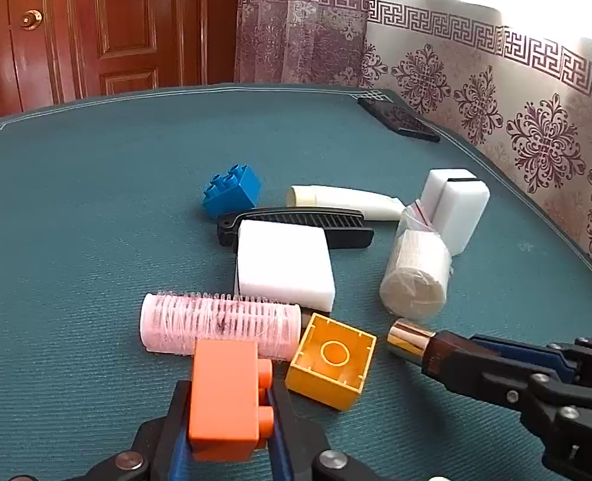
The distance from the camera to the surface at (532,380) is 0.10 m.
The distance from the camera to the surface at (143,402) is 0.13 m.
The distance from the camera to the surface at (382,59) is 0.64 m.
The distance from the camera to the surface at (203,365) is 0.09 m.
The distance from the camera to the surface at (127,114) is 0.42 m.
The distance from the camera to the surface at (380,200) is 0.27 m.
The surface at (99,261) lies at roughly 0.20 m from the camera.
